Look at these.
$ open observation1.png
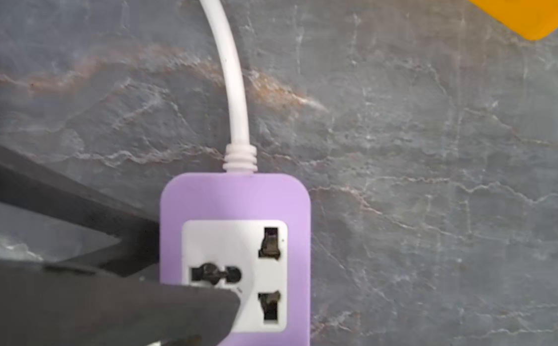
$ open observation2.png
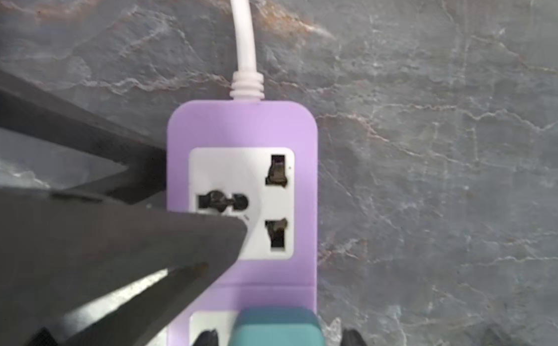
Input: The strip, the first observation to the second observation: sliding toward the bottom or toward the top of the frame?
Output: toward the top
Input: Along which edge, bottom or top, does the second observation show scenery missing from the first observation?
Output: bottom
